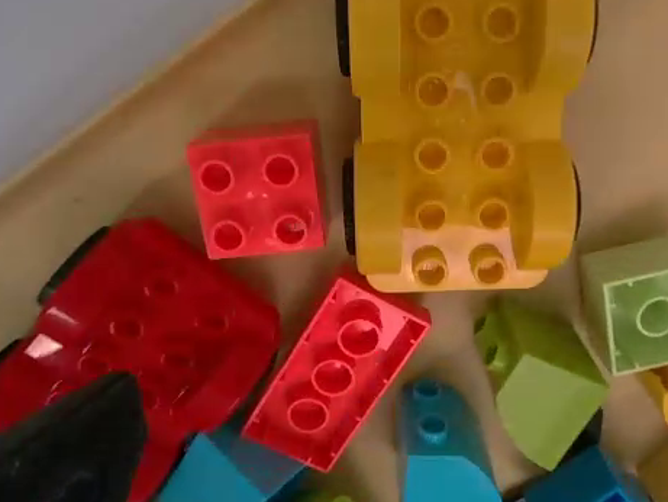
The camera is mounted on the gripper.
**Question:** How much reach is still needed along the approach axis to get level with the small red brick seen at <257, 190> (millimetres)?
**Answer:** 68 mm

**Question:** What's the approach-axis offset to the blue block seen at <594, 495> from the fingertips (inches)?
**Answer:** 2.0 in

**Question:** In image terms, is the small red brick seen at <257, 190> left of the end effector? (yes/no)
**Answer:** yes

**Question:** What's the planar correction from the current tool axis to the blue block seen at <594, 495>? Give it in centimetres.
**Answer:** right by 6.0 cm / down by 9.7 cm

